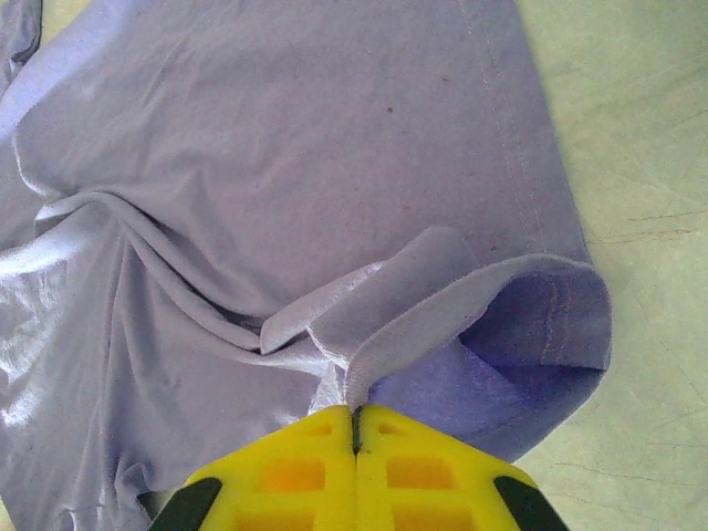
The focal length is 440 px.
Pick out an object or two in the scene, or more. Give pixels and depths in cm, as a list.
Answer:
- t-shirt [277, 133]: 26.1 cm

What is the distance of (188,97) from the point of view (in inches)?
12.06

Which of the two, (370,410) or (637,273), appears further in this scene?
(637,273)

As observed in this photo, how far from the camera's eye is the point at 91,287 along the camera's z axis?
1.148ft

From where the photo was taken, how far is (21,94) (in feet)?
1.35

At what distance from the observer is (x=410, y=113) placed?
21.7cm

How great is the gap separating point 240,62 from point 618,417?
0.28m

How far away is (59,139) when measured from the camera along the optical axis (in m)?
0.40

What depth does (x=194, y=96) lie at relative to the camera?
30.4 cm

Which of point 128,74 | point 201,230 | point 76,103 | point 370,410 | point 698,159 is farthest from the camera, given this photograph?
point 76,103

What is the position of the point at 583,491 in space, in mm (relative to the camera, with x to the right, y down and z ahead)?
(93, 89, 170)

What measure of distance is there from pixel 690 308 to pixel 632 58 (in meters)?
0.10

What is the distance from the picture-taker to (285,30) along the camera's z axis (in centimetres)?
26.2

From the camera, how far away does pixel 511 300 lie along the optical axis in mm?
179

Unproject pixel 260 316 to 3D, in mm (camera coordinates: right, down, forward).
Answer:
(-52, 29, 254)

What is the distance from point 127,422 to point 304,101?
257 millimetres

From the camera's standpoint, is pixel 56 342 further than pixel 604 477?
Yes

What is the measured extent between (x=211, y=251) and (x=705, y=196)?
0.25m
